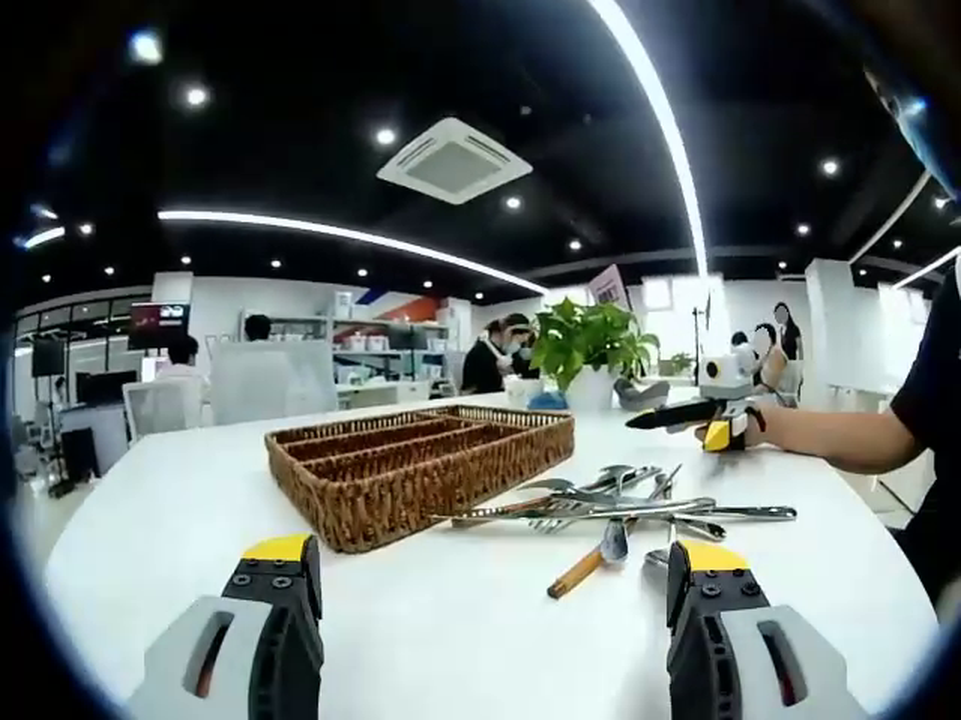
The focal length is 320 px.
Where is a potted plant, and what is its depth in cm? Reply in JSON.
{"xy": [589, 344], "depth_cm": 77.4}
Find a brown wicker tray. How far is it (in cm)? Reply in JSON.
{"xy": [368, 480], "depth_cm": 18.9}
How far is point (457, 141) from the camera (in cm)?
166.9
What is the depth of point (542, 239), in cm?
380.6
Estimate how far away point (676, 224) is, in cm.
306.0
